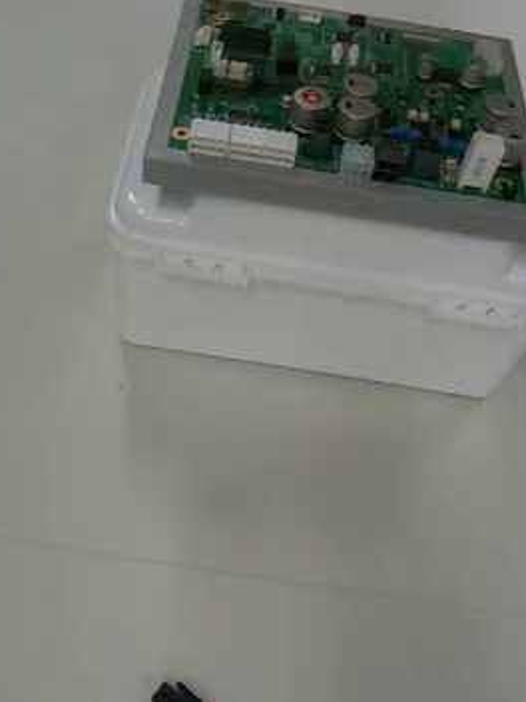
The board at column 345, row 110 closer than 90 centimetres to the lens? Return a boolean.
True
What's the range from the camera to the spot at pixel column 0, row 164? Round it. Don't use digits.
Fifty-seven centimetres
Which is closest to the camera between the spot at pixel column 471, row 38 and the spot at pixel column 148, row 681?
The spot at pixel column 148, row 681
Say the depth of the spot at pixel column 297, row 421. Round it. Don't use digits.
Forty-seven centimetres
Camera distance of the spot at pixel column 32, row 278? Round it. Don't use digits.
Fifty-one centimetres
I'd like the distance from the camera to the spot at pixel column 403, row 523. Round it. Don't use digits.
Forty-three centimetres
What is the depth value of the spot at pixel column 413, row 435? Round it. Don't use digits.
Forty-seven centimetres
